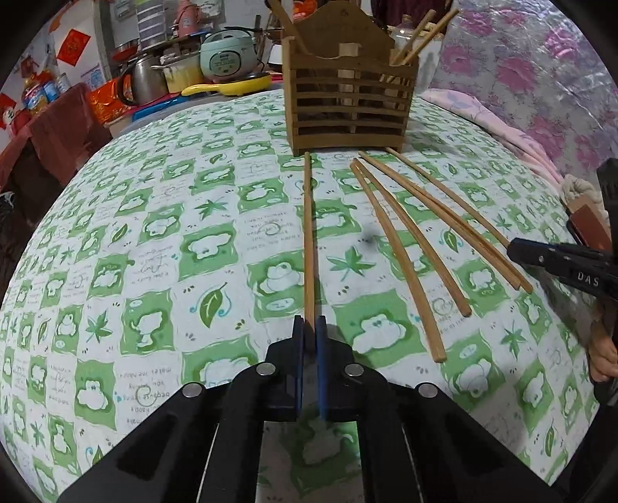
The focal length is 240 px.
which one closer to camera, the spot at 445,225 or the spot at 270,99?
spot at 445,225

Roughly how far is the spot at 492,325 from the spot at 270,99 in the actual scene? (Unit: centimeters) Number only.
53.9

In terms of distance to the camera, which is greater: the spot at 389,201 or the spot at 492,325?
spot at 389,201

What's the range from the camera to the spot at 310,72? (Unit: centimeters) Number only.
17.8

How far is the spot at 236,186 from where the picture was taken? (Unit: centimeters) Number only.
20.9

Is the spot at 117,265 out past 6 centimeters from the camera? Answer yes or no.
yes

